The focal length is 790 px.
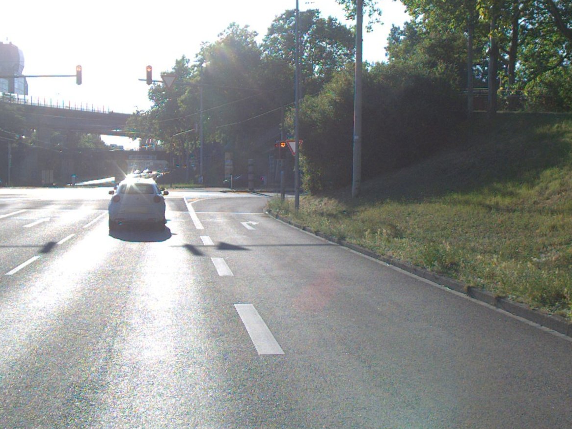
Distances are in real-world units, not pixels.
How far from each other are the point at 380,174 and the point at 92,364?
3186 centimetres

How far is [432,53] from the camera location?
147ft

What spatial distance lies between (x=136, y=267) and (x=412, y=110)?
2492cm

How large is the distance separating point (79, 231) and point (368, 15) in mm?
23559

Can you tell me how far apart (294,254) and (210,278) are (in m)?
4.70

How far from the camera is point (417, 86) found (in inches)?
1497

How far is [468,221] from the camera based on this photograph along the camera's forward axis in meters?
20.6

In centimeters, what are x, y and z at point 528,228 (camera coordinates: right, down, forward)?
(531, 30, 1758)

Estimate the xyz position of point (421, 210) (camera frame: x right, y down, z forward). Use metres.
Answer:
(4.17, -0.13, 24.60)

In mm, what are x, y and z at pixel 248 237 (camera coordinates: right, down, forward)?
(-1027, 588, 21713)

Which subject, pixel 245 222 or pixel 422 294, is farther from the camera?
pixel 245 222

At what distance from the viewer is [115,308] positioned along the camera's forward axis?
9.47 meters

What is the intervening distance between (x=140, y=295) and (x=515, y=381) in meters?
5.63

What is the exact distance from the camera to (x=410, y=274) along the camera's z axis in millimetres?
13774

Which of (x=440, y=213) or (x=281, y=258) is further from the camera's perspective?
(x=440, y=213)

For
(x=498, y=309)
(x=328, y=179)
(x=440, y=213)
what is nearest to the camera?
(x=498, y=309)

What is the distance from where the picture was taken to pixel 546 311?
374 inches

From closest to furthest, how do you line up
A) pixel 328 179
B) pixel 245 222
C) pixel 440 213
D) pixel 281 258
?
pixel 281 258 < pixel 440 213 < pixel 245 222 < pixel 328 179

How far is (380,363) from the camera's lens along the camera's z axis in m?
7.00

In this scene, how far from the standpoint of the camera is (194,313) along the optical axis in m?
9.43

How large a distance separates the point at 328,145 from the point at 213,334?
31.2m

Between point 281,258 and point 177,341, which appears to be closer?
point 177,341

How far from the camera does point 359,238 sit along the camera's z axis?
65.2 ft
